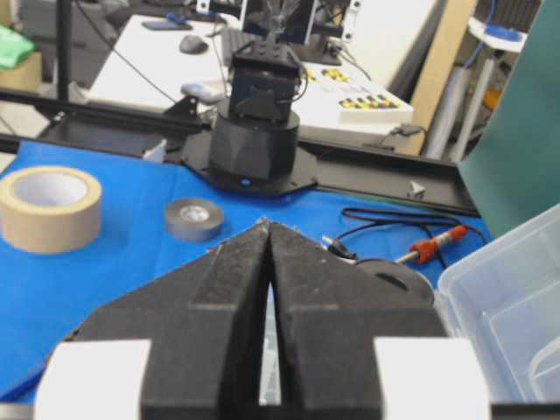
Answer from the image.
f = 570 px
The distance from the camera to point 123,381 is 7.7 centimetres.
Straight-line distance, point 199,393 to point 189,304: 2.1 centimetres.
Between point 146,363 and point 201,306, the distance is 1.7 centimetres.
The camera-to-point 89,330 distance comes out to 8.2 centimetres.
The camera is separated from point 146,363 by 7.7 centimetres.
